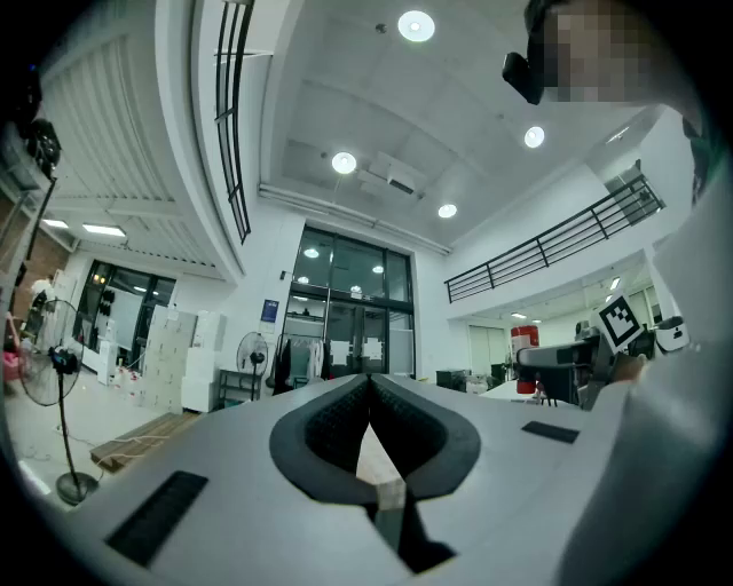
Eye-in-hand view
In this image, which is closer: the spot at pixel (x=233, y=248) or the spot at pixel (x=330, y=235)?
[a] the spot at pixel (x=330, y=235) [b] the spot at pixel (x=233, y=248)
[b] the spot at pixel (x=233, y=248)
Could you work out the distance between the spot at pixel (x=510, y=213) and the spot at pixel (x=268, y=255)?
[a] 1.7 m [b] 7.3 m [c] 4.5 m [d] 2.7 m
[b] 7.3 m
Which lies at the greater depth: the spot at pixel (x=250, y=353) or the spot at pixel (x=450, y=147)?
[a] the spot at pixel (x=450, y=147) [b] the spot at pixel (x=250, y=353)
[a] the spot at pixel (x=450, y=147)
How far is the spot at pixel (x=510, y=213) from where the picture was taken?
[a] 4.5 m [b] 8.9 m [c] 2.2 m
[a] 4.5 m
